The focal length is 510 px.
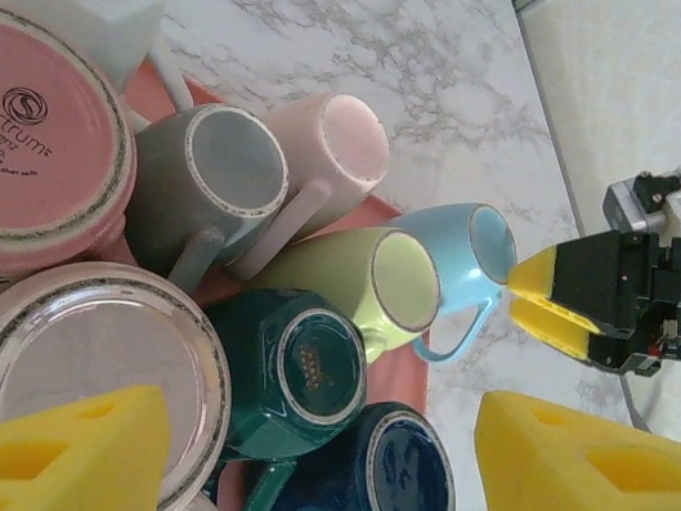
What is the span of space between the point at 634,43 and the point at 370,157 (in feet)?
2.192

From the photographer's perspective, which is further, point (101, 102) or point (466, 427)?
point (466, 427)

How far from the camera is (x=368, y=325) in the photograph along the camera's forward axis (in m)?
0.256

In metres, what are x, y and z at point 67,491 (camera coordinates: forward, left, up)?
(0.059, 0.033, -0.029)

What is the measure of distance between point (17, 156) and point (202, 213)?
7.3 centimetres

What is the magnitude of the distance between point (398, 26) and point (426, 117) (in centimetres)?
10.3

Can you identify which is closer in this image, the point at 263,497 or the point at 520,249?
the point at 263,497

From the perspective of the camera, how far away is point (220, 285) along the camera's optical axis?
28.9 cm

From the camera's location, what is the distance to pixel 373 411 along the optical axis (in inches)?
10.22

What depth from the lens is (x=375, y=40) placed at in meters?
0.498

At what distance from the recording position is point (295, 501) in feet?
0.825

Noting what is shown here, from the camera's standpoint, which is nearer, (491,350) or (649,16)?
(491,350)

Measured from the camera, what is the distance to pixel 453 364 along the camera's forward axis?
456mm

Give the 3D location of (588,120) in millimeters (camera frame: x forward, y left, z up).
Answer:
(791, -383, 209)

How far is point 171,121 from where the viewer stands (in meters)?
0.208

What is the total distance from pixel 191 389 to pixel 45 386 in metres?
0.043

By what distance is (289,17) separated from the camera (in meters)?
0.418
